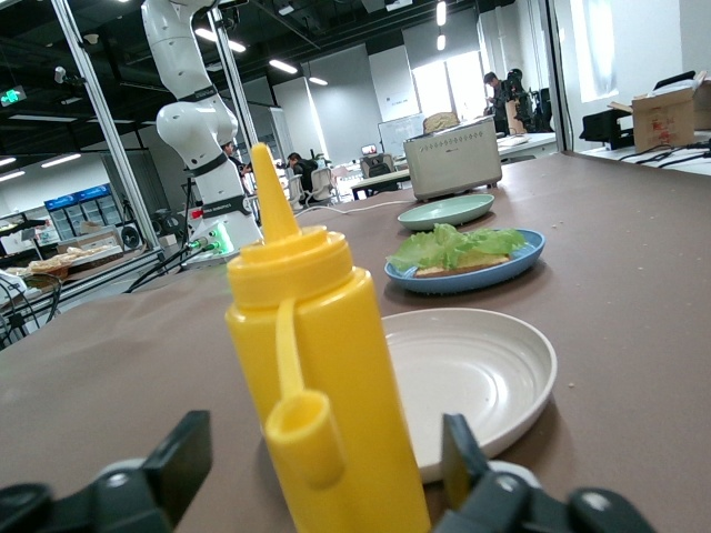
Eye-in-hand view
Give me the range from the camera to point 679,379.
Roughly 25.4 cm

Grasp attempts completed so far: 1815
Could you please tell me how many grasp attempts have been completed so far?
1815 grasp attempts

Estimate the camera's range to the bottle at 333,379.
Roughly 11.4 cm

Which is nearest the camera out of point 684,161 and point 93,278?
Point 684,161

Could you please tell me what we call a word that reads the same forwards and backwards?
A palindrome

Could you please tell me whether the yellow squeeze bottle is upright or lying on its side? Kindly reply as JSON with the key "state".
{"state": "upright"}

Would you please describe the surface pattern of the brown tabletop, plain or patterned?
Plain brown

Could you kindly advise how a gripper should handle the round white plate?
Grip it gently by the rim and keep it level while lifting.

